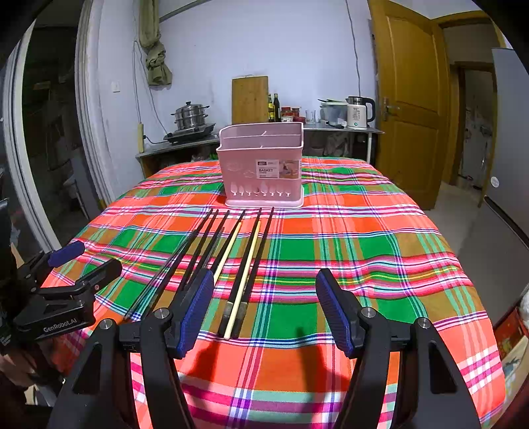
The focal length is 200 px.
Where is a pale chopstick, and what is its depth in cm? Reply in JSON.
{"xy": [254, 240], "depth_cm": 27.8}
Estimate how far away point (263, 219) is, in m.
0.327
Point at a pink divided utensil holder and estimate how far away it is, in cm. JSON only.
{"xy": [260, 157], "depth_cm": 31.5}
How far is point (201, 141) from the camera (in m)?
1.241
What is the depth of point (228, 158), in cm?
32.7
